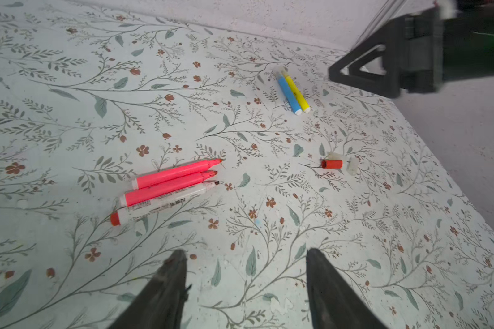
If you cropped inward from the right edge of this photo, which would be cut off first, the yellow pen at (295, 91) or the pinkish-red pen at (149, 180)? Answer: the yellow pen
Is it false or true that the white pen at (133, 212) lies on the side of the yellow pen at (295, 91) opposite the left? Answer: false
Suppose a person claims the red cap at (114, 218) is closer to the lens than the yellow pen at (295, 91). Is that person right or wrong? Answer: right
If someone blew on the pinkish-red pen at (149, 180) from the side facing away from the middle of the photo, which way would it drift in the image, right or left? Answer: right
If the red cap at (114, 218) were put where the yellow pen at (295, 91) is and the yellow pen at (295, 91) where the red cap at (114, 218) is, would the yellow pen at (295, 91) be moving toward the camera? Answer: yes
